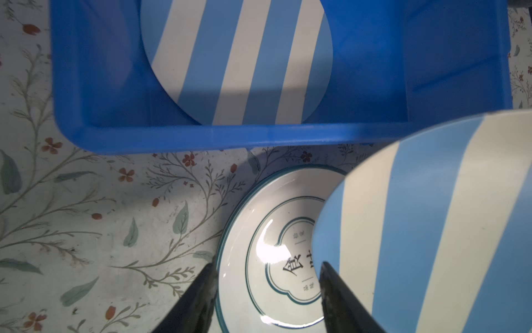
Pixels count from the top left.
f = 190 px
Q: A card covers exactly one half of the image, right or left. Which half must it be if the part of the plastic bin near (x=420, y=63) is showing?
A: Left
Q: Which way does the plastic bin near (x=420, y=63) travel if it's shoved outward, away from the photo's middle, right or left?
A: Right
